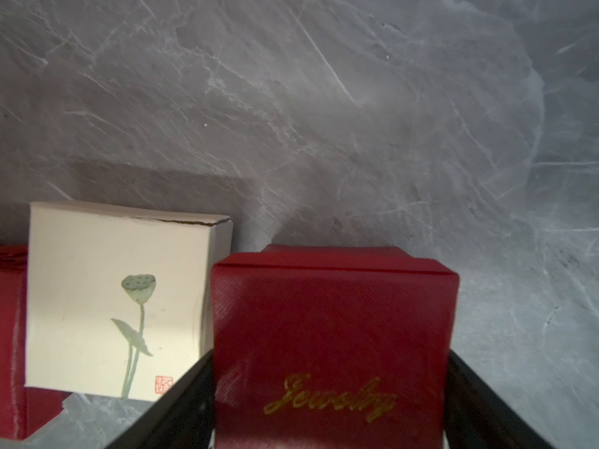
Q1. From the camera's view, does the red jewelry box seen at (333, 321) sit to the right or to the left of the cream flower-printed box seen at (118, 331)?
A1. Right.

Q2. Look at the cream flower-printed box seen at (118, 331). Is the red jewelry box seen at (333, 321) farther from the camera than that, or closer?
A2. Closer.

